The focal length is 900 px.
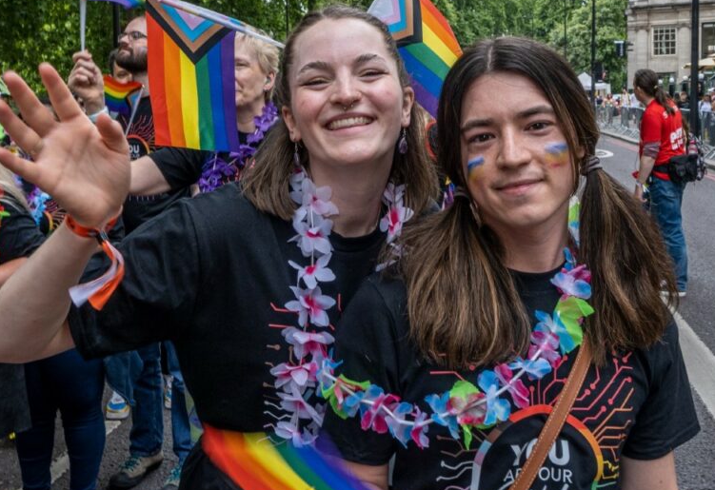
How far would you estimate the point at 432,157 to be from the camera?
219cm

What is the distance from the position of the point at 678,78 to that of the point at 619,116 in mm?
17270

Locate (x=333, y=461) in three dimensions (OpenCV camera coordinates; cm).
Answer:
(-5, 41, 170)

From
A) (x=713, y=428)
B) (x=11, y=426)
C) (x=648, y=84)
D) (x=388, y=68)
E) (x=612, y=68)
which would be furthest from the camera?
(x=612, y=68)

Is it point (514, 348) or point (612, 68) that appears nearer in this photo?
point (514, 348)

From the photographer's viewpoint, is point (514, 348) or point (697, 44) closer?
point (514, 348)

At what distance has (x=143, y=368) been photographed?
464 cm

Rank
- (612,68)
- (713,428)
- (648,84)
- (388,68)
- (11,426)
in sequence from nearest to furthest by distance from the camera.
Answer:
1. (388,68)
2. (11,426)
3. (713,428)
4. (648,84)
5. (612,68)

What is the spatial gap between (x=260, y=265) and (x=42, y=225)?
292cm

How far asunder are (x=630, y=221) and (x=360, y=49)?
2.28 feet

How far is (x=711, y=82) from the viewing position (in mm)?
42640

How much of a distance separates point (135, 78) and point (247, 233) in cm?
389

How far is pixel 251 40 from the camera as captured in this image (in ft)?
13.3

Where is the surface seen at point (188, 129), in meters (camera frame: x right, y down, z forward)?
(-0.59, -0.40, 3.10)

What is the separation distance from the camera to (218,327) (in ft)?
6.11

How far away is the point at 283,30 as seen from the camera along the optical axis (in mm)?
24562

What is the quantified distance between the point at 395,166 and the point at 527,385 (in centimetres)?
69

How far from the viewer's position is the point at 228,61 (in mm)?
3063

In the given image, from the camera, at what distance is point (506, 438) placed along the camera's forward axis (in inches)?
65.6

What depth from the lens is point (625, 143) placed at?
106 ft

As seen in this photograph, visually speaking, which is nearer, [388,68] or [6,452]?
[388,68]

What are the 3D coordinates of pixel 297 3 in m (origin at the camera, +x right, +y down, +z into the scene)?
(-1.23, -4.97, 18.39)

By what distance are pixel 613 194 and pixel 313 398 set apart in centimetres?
77
